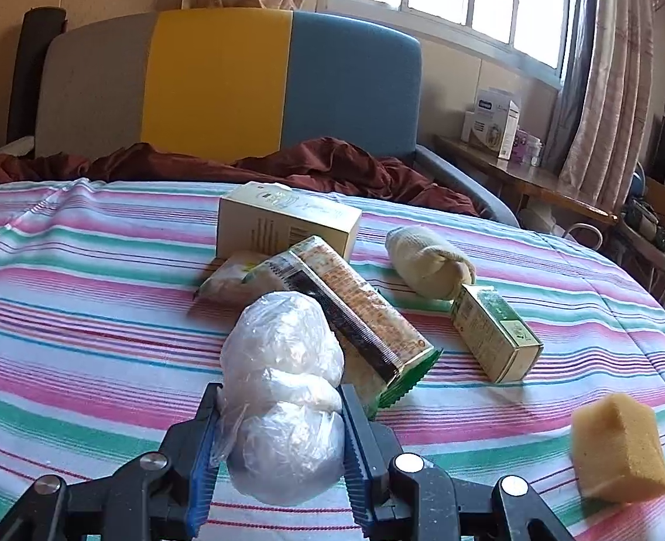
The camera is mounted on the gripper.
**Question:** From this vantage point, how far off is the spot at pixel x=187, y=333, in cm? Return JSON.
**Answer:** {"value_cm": 18.8}

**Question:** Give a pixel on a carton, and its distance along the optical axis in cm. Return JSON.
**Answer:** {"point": [286, 228], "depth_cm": 24.7}

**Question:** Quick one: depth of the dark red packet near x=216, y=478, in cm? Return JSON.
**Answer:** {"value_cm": null}

